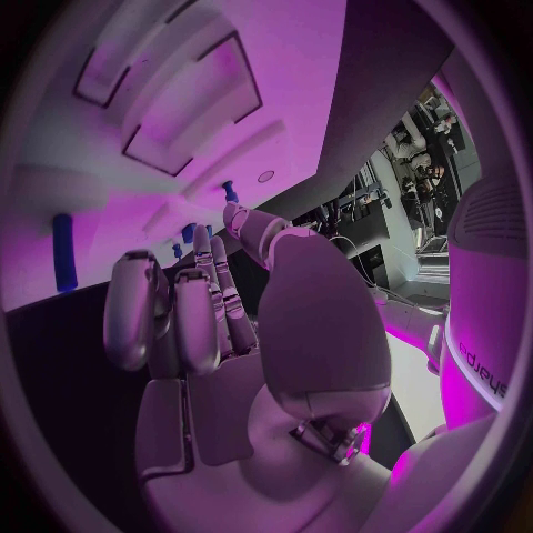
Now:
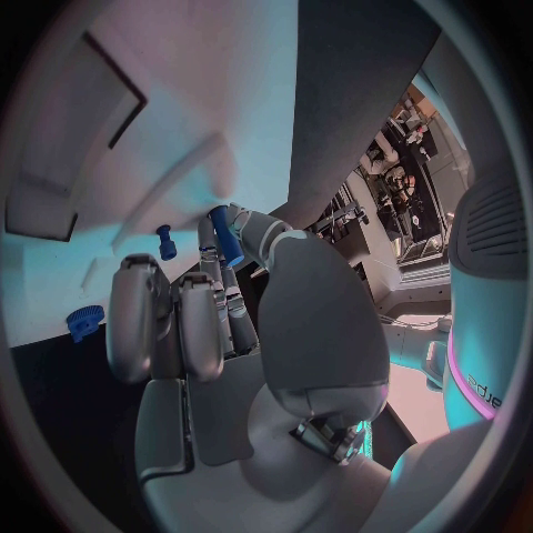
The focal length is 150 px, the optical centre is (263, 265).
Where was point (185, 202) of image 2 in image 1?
[249, 164]
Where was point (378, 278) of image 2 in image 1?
[395, 265]
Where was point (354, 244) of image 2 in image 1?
[374, 226]
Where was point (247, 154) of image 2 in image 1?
[295, 136]
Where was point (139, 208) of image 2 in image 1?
[218, 164]
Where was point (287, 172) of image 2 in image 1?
[319, 150]
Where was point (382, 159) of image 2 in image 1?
[409, 143]
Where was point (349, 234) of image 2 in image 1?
[370, 215]
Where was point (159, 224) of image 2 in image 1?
[226, 179]
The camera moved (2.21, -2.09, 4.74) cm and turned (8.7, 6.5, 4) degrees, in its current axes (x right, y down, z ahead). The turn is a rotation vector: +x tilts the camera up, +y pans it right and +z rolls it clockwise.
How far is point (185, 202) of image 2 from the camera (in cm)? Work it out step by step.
Same point in image 1: (249, 164)
Lens distortion: too large to triangulate
Estimated depth ≈ 9.8 cm
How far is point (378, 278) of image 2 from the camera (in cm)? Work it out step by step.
Same point in image 1: (395, 265)
Lens distortion: too large to triangulate
Estimated depth ≈ 262.0 cm
